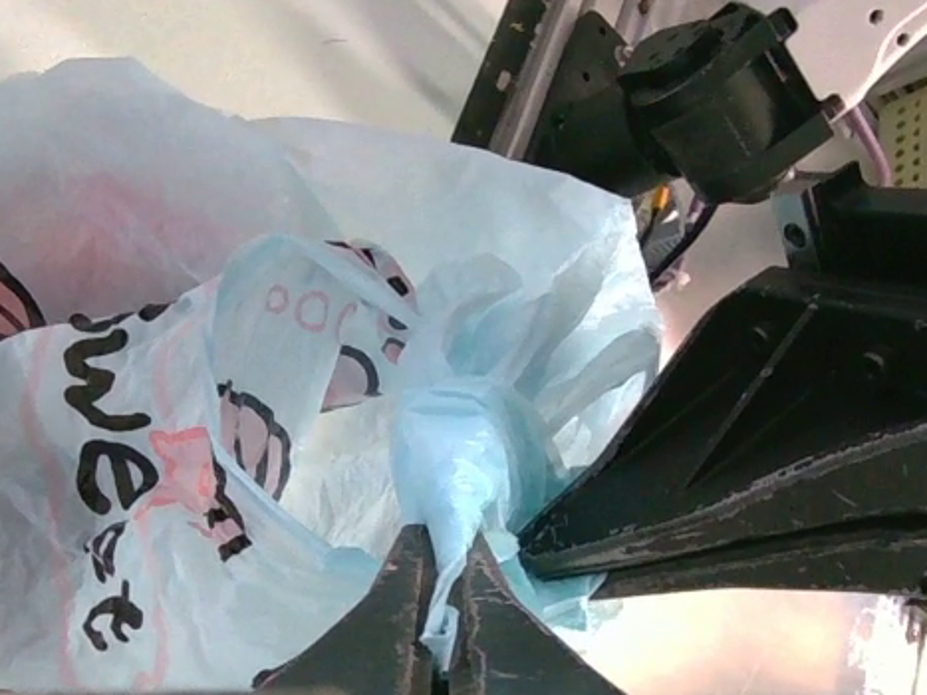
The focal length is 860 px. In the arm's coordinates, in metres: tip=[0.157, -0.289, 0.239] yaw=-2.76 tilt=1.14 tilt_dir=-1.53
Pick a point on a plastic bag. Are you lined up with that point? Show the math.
Plastic bag: at (24, 473)
Going straight down, the gripper lands at: (101, 557)
Error right in the image ≈ -0.053 m
Error up in the image ≈ 0.017 m
Image right, in the arm's axes = (cos(yaw), sin(yaw)) = (cos(-2.76), sin(-2.76)) = (-0.928, -0.372)
Image up, in the arm's axes = (-sin(yaw), cos(yaw)) = (0.372, -0.928)
Move = error right × image right + error up × image up = -0.053 × (-0.928, -0.372) + 0.017 × (0.372, -0.928) = (0.056, 0.004) m
Goal = tip + move = (0.157, -0.289) + (0.056, 0.004) = (0.213, -0.285) m
Distance to move = √(0.056² + 0.004²) = 0.056 m
Lined up (within 0.02 m)? 0.056 ≥ 0.02, so no
